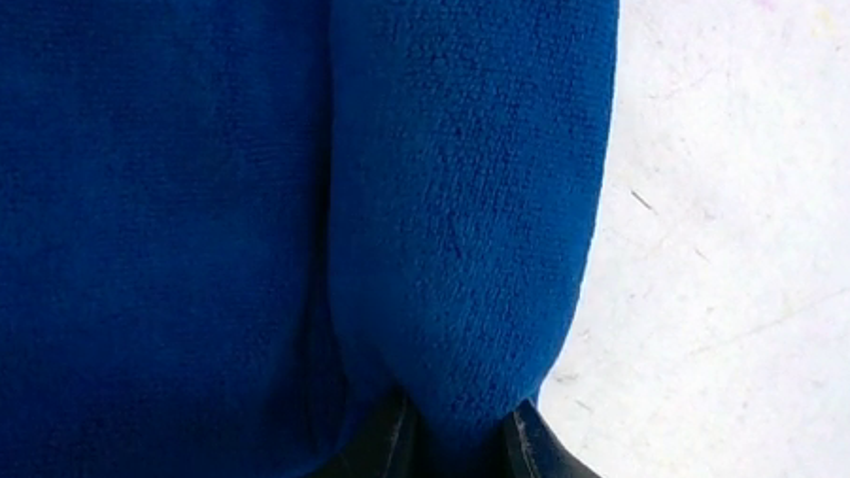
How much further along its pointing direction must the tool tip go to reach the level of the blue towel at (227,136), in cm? 3.4
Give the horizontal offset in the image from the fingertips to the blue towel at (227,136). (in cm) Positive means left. 4.4
